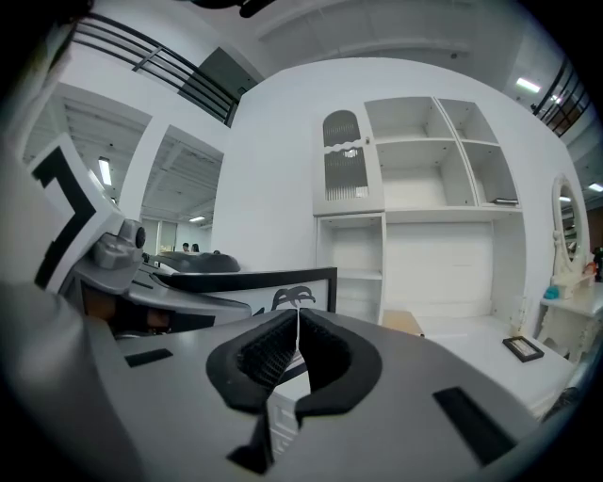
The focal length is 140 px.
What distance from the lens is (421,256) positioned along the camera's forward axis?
610 millimetres

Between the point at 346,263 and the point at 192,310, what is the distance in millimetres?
789

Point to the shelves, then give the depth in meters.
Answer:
(424,207), 0.429 meters

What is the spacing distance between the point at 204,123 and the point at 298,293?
88.92 inches

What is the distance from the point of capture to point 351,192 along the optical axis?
0.551 meters

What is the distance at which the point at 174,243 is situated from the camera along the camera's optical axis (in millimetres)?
5138

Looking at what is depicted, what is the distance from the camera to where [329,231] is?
0.743 metres

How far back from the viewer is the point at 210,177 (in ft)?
7.448

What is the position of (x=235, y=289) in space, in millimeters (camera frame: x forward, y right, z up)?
(121, -62, -47)

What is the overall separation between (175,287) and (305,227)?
83.9 cm

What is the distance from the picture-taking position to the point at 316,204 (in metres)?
0.618

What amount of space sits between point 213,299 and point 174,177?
10.960 ft

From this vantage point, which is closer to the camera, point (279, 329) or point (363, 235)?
point (279, 329)

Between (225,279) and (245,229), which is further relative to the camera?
(245,229)

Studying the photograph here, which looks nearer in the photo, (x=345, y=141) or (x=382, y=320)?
(x=382, y=320)

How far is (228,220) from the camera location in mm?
1335

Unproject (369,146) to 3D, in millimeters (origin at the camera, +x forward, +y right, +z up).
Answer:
(522, 299, 406)

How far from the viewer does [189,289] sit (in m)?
0.097
